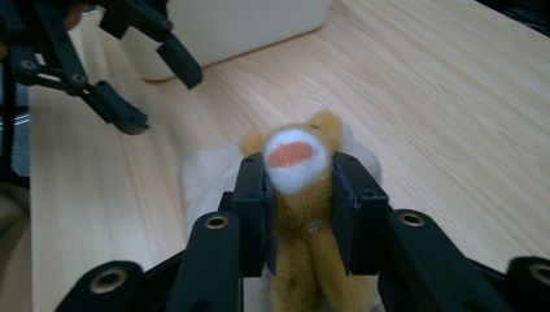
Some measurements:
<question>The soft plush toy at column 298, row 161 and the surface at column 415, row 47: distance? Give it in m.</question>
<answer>0.35 m.</answer>
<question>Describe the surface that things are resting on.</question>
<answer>Things are resting on a light tabletop with a wood-grain pattern.</answer>
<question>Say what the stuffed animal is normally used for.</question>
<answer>Playing or cuddling</answer>
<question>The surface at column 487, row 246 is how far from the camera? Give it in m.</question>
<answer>0.21 m.</answer>
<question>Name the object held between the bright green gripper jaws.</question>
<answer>The jaws are black, not green; they're around a plush toy</answer>
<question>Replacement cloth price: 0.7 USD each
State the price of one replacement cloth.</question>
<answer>0.7 USD</answer>
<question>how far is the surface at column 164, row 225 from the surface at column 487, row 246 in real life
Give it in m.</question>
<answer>0.25 m.</answer>
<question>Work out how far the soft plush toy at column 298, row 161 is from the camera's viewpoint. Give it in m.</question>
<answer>0.08 m.</answer>
